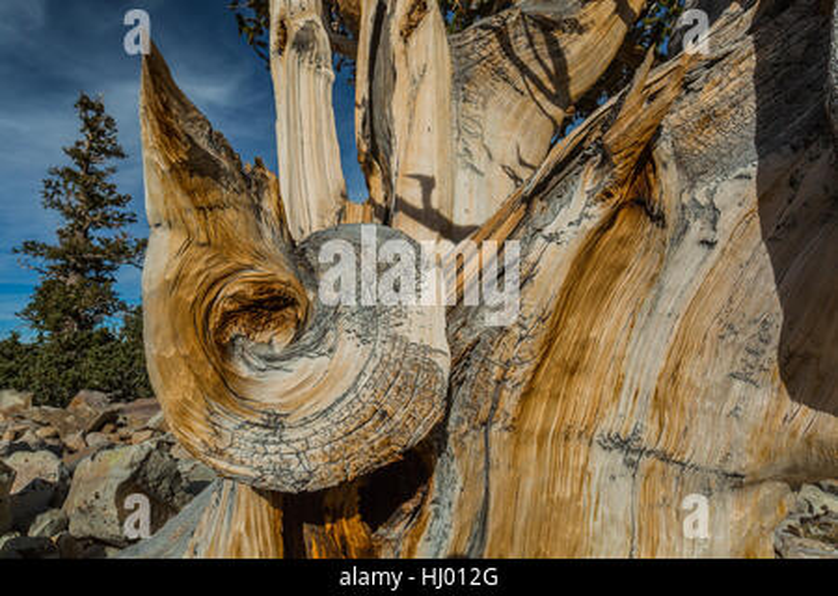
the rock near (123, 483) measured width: 0.45 m.
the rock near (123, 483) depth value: 2.25 m.
